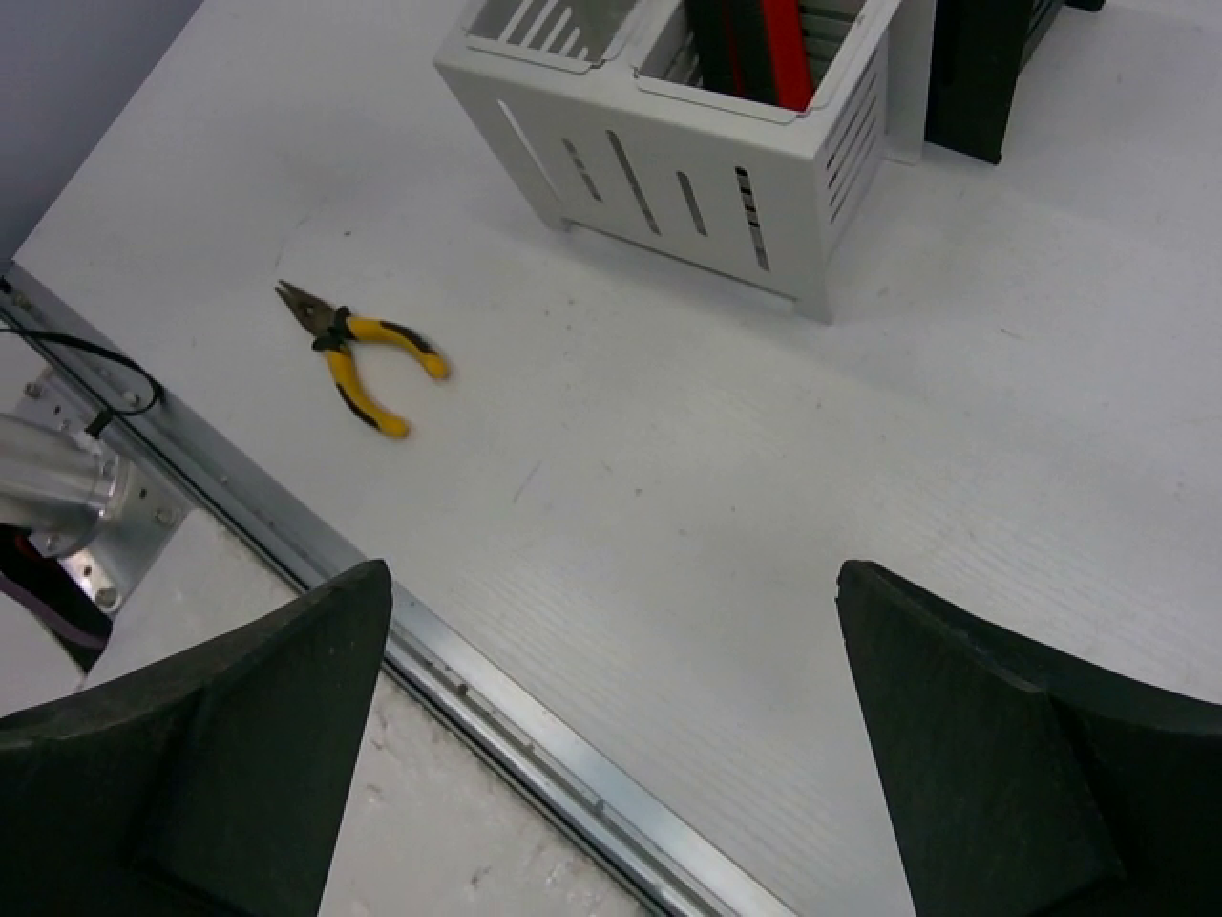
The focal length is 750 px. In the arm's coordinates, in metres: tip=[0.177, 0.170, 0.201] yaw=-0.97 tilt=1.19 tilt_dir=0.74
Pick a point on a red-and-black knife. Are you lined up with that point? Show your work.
Red-and-black knife: at (774, 48)
Spot straight below the gripper: (763, 655)
Error right in the image: about 0.036 m
Error up in the image: about 0.224 m
Image right, in the arm's axes = (cos(yaw), sin(yaw)) = (cos(-0.97), sin(-0.97)) = (0.565, -0.825)
Image up, in the arm's axes = (-sin(yaw), cos(yaw)) = (0.825, 0.565)
Move = error right * image right + error up * image up = 0.036 * (0.565, -0.825) + 0.224 * (0.825, 0.565) = (0.205, 0.097) m
New position = tip + move = (0.177, 0.170) + (0.205, 0.097) = (0.382, 0.267) m
Length of the move = sqrt(0.205^2 + 0.097^2) = 0.227 m
Lined up (within 0.02 m)? 0.227 >= 0.02, so no
